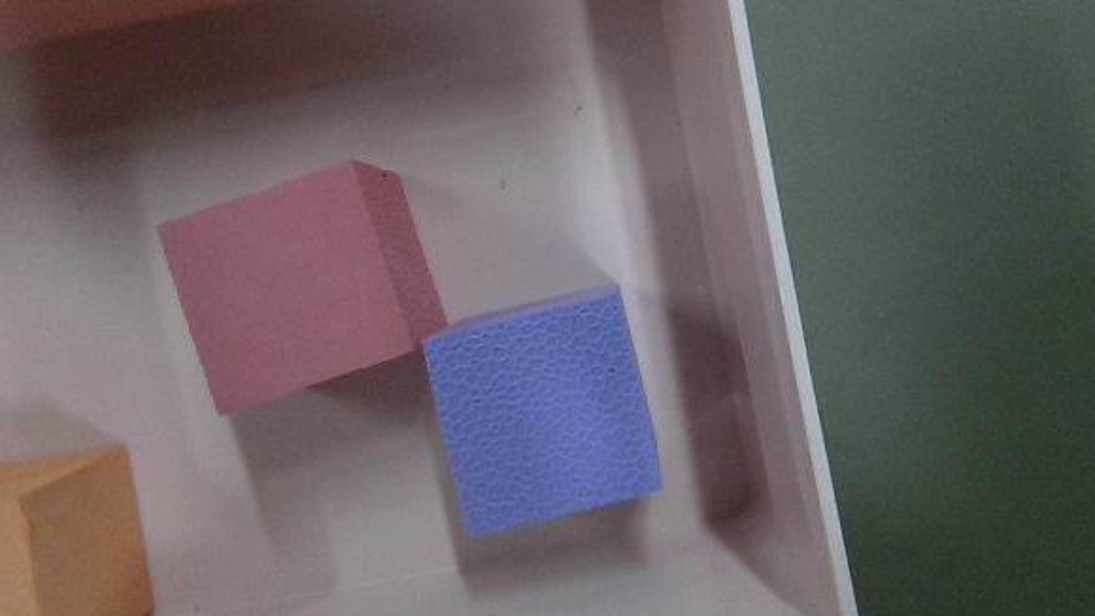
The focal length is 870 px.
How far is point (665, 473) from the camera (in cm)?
32.3
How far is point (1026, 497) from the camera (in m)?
0.323
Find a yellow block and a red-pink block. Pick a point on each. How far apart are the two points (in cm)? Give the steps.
Yellow block: at (72, 556), depth ~ 28.9 cm
Red-pink block: at (304, 280), depth ~ 26.2 cm
Gap in the image plane ~ 12.7 cm
Depth gap = 28.9 - 26.2 = 2.7 cm
Straight-line distance = sqrt(gap in the image plane**2 + depth gap**2) = sqrt(12.7**2 + 2.7**2) = 13.0 cm
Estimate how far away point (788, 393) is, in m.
0.235
